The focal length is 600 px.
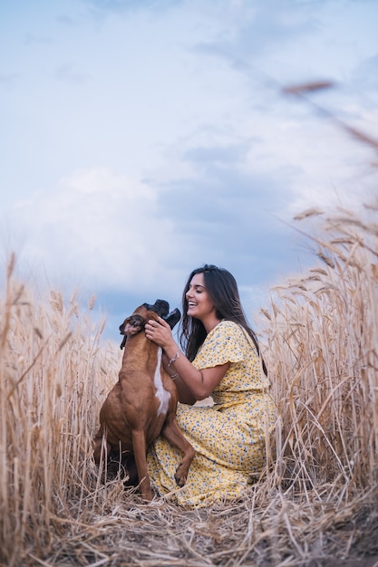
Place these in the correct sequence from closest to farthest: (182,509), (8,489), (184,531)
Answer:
(8,489) < (184,531) < (182,509)

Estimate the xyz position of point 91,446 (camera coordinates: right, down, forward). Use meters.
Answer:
(-0.62, 1.04, 3.78)

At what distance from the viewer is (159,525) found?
3.22 meters

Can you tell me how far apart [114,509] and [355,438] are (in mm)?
1347

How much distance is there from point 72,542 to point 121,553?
23cm

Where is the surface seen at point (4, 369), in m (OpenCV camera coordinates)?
(-0.77, 0.36, 2.48)

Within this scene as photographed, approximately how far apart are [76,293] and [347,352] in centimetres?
167

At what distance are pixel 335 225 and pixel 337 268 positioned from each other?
47 centimetres

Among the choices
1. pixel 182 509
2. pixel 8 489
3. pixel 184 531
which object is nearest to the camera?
pixel 8 489

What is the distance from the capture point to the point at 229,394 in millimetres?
4191

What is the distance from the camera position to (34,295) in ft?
10.3

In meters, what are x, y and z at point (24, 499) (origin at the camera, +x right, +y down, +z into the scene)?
(-0.67, 0.88, 2.44)

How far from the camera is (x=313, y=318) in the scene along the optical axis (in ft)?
13.1

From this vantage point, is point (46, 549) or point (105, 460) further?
point (105, 460)

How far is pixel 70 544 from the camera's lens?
2648 mm

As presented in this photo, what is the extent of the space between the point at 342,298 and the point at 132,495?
179cm

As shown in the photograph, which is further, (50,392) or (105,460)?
(105,460)

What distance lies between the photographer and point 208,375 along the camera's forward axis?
397cm

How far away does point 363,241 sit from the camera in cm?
286

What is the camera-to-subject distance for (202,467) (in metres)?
3.97

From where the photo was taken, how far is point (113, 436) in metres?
3.88

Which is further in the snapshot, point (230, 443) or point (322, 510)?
point (230, 443)

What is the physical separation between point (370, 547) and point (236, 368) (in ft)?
5.84
